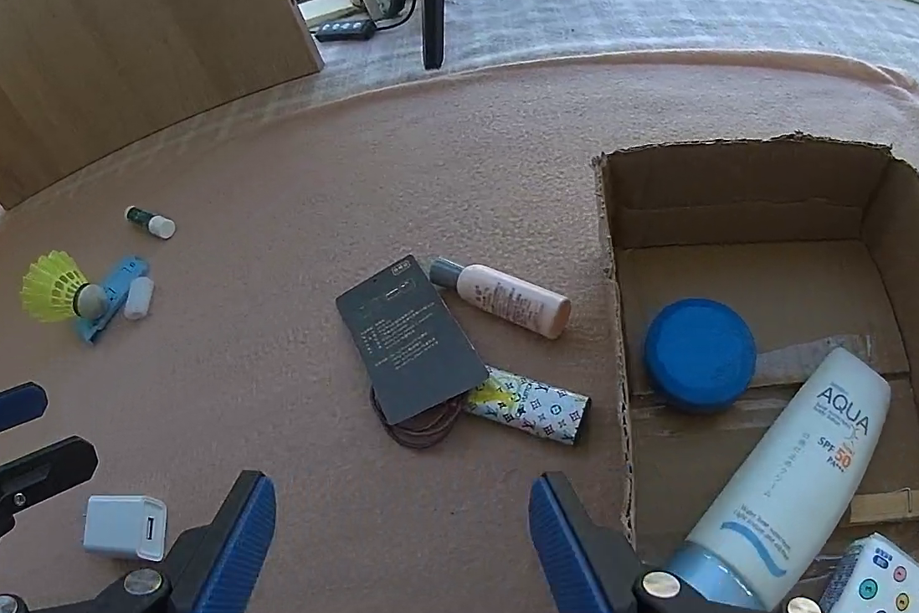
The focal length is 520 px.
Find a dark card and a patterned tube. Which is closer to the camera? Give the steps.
Dark card: pixel (410, 341), depth ~ 24.9 cm
Patterned tube: pixel (531, 412), depth ~ 21.1 cm
Depths: 21.1 < 24.9
Closer: patterned tube
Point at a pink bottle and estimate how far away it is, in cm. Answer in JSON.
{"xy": [510, 299], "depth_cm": 23.0}
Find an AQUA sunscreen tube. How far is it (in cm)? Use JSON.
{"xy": [791, 479], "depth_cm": 14.1}
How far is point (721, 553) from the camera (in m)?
0.139
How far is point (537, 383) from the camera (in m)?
0.216
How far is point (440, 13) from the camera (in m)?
0.346
